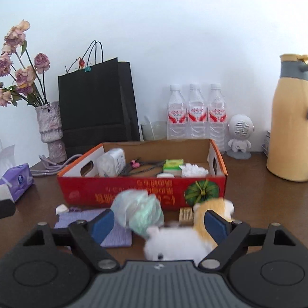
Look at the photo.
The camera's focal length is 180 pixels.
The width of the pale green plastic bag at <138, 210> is 0.058 metres.
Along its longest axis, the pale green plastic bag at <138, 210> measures 0.083 metres.
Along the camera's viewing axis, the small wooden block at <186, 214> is 0.285 metres out.
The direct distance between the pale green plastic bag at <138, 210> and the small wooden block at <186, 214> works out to 0.087 metres.
